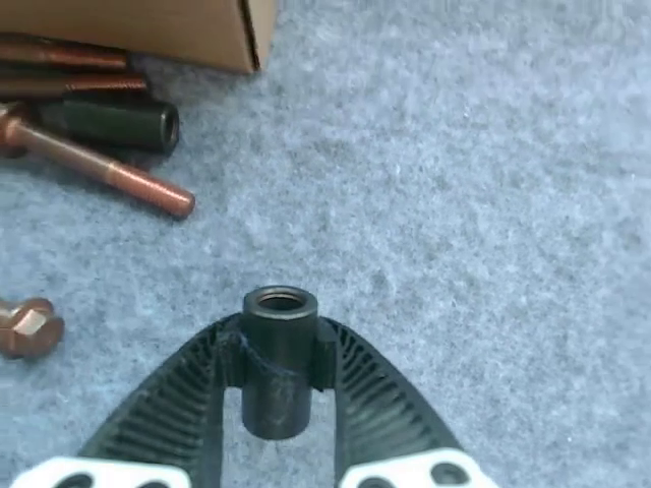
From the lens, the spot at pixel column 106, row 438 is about 3.1 in away.
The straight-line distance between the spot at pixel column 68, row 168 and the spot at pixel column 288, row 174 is 3.2 in.
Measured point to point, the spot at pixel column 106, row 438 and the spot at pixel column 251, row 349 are 1.4 in apart.
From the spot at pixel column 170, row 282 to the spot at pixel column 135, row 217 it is 1.1 in.
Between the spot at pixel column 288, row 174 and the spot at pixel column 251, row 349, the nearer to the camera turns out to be the spot at pixel column 251, row 349.
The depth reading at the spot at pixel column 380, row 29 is 7.0 in.
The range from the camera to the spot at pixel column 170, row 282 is 6.3 in.
